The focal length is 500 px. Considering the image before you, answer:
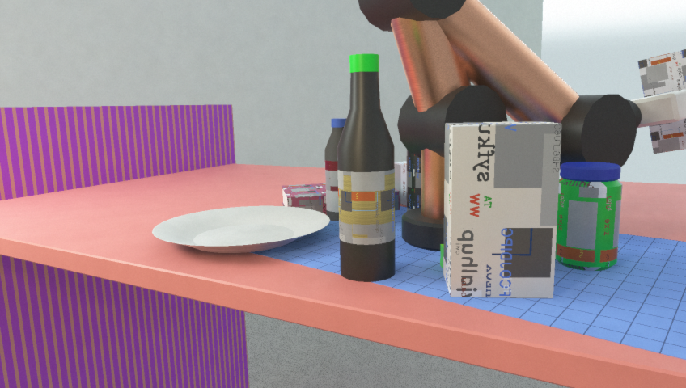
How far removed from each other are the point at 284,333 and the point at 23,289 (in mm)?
1469

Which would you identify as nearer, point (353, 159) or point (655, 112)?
point (353, 159)

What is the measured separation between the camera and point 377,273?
0.52 meters

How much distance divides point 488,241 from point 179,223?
46.3cm

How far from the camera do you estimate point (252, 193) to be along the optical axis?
42.91 inches

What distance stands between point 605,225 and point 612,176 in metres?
0.05

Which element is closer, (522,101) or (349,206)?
(349,206)

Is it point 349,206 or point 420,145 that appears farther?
point 420,145

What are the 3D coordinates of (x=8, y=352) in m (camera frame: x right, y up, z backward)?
(-0.739, -0.351, -1.112)

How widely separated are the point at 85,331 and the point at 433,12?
1.17 metres

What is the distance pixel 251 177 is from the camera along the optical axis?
1.35 m

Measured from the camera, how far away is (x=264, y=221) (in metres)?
0.79

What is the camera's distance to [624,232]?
696 mm

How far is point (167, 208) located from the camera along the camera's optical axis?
3.115ft

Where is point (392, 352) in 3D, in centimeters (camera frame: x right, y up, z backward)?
(22.1, -70.6, -223.6)

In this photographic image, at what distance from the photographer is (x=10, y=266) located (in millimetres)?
1103

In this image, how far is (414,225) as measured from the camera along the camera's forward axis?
2.092ft
